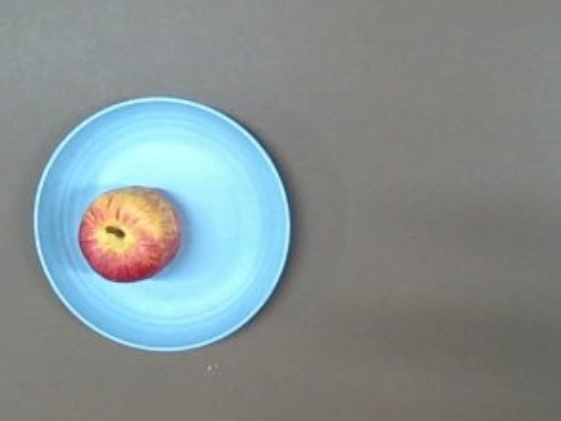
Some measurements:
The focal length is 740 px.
Perspective aside, which is smaller, the apple or the blue plate near (180, 148)? The apple
Relative to the apple near (131, 224), where is the blue plate near (180, 148) along the camera's left/right, up/down and forward/back axes? In inches, please. 1.1 inches to the right, 2.4 inches up, 1.9 inches forward
